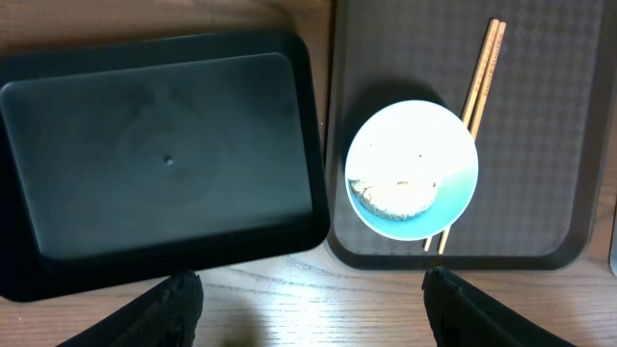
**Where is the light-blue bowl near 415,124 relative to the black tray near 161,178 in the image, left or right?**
right

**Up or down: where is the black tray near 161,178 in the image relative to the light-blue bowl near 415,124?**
down

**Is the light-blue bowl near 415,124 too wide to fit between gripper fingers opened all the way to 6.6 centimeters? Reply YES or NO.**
YES

